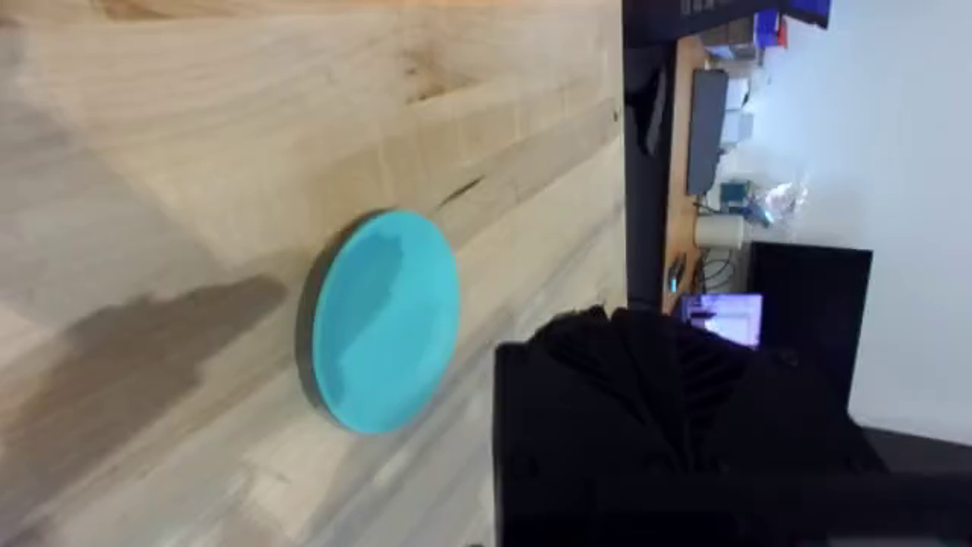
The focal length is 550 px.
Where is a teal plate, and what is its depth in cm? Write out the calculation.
Pixel: (386, 316)
Opposite edges: (364, 431), (408, 211)
Apparent size = √((408 - 364)² + (431 - 211)²) = 224 px
True size ≈ 11.2 cm
Depth = focal length × true size / apparent size = 550 × 11.2 / 224 = 27.5 cm
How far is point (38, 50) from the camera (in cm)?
14.8
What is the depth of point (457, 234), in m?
0.34
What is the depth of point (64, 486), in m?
0.17
